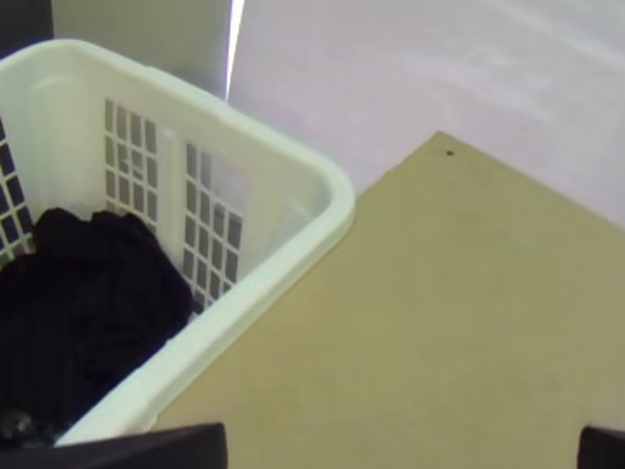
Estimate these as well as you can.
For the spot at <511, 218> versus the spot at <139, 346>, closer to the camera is the spot at <511, 218>.
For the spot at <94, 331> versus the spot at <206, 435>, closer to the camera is the spot at <206, 435>.
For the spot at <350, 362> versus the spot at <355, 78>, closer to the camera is the spot at <350, 362>.
